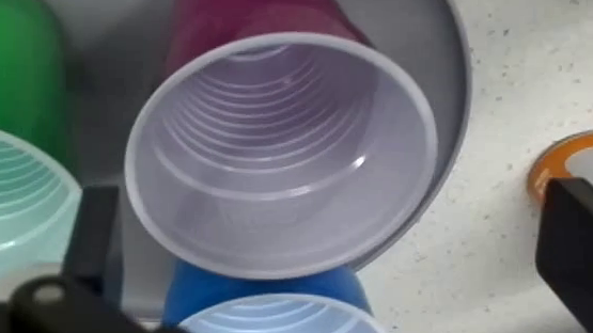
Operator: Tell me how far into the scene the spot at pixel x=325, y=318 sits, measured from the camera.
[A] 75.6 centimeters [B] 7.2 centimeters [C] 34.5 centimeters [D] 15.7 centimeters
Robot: C
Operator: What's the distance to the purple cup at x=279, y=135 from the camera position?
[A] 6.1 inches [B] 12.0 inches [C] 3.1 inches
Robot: B
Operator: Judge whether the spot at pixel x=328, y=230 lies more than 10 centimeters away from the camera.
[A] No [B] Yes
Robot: B
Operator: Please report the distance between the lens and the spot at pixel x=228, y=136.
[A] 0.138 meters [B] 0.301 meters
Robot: B
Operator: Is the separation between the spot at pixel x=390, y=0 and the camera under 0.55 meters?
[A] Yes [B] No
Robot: A
